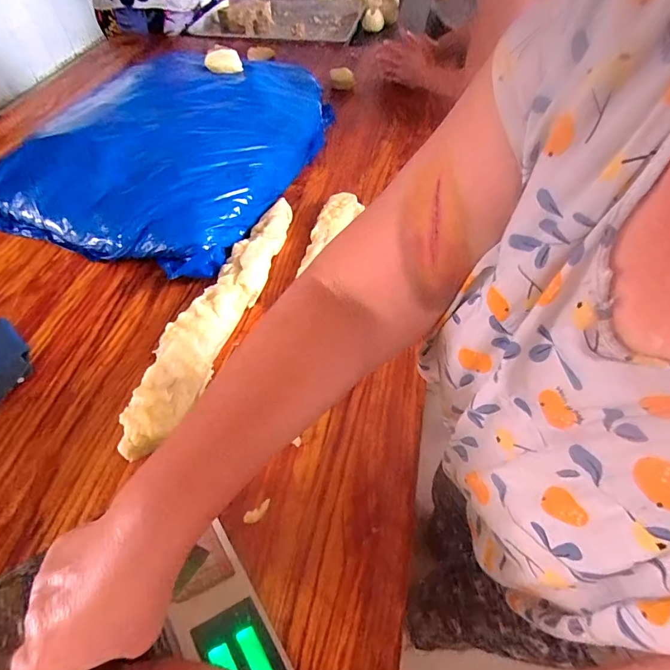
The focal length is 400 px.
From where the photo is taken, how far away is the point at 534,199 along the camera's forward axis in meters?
0.212

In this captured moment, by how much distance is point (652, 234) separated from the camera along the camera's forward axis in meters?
0.186

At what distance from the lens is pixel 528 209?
21.6 centimetres

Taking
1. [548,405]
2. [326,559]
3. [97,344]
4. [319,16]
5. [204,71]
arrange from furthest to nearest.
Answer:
1. [319,16]
2. [204,71]
3. [97,344]
4. [326,559]
5. [548,405]

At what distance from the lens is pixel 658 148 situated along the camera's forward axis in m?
0.174

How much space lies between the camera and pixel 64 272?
0.730m

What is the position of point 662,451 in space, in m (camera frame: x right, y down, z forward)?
(0.143, 0.051, 0.182)

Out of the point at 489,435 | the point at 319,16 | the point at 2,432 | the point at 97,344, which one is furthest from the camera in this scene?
the point at 319,16

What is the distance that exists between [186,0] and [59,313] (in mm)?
1400

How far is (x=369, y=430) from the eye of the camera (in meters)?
0.555

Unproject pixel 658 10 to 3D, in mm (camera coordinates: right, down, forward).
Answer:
(133, -134, 171)

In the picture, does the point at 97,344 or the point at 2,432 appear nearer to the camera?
the point at 2,432

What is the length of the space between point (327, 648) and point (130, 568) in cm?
28.2

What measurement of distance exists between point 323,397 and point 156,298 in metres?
0.531

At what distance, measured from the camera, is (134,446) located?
513 mm

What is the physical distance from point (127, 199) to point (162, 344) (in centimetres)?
32.8

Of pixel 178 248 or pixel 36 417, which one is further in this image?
pixel 178 248

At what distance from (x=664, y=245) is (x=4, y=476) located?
0.705 m

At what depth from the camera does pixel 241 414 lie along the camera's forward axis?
25.4 cm

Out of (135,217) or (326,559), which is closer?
(326,559)

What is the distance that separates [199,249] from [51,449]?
0.381 m

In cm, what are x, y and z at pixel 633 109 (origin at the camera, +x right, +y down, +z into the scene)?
(13.0, -9.9, 18.0)

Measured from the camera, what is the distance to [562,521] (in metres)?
0.219
